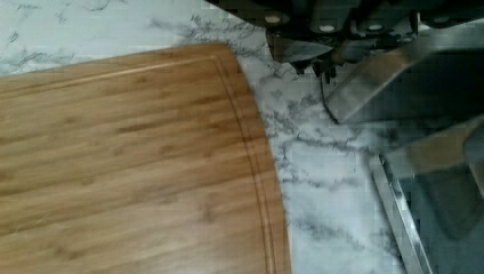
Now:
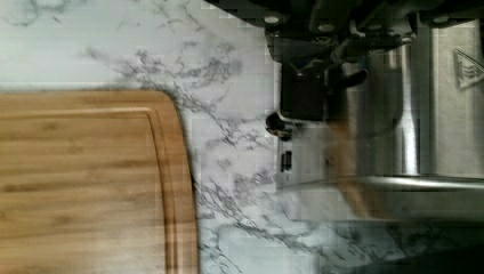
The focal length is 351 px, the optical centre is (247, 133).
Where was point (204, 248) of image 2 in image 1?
[275, 160]
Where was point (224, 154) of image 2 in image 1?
[275, 87]
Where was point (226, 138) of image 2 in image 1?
[274, 74]
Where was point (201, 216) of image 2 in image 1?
[268, 136]
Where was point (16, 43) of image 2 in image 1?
[96, 24]
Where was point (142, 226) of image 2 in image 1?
[227, 145]
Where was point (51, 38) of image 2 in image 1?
[123, 16]
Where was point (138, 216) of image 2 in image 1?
[222, 138]
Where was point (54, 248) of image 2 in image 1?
[164, 169]
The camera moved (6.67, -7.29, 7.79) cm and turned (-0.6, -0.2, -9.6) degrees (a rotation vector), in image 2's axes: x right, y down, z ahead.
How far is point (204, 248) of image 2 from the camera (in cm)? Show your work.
Same point in image 1: (275, 160)
Lens distortion: small
Without the rotation = (275, 160) rotated by (0.6, 0.2, 9.6) degrees = (272, 161)
Shift in y = 161 - 248 = -87 px
Pixels from centre = 161 - 133 = 28 px
Depth = (focal length * move down - pixels from centre * move ahead) / shift = (351 * (-7.29) - 28 * 7.79) / (-87) = (-2558.79 - 218.12) / (-87) = -2776.91 / (-87) = 31.9 cm
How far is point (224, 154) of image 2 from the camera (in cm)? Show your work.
Same point in image 1: (275, 87)
Lens distortion: small
Without the rotation = (275, 87) rotated by (0.6, 0.2, 9.6) degrees = (284, 89)
Shift in y = 89 - 154 = -65 px
Pixels from centre = 89 - 133 = -44 px
Depth = (focal length * move down - pixels from centre * move ahead) / shift = (351 * (-7.29) - (-44) * 7.79) / (-65) = (-2558.79 - (-342.76)) / (-65) = -2216.03 / (-65) = 34.1 cm
